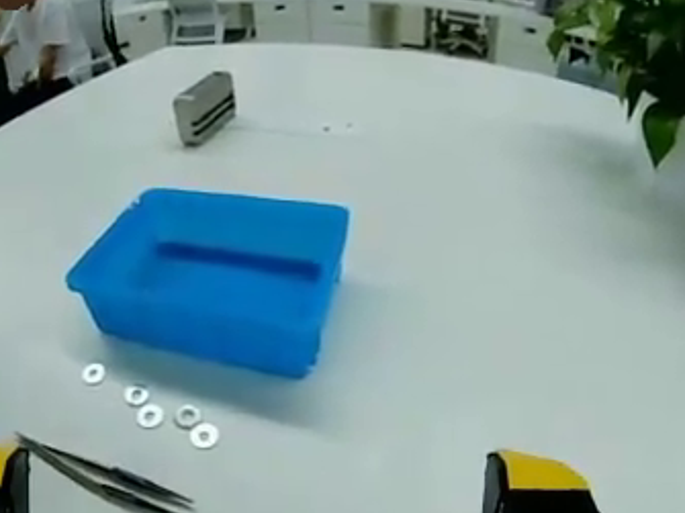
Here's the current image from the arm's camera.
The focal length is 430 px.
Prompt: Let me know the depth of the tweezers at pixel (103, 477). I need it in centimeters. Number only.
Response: 18.8

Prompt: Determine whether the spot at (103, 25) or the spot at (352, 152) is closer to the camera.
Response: spot at (352, 152)

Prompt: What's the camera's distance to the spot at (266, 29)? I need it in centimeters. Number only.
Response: 239.7

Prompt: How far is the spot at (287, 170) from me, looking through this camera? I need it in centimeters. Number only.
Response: 46.2

